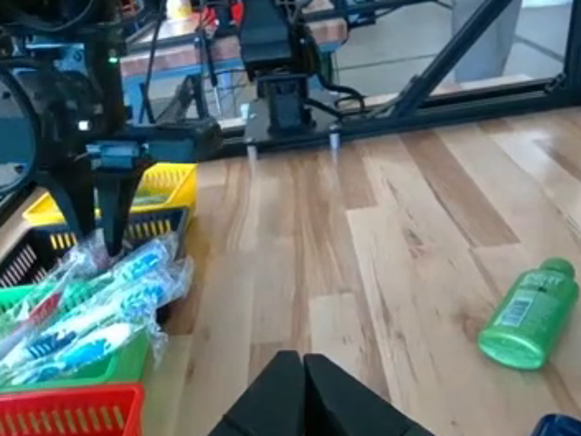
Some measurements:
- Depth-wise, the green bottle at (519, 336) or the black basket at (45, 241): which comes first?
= green bottle
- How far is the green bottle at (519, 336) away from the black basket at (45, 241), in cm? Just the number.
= 39.5
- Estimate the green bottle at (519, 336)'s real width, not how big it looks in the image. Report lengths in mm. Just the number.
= 36
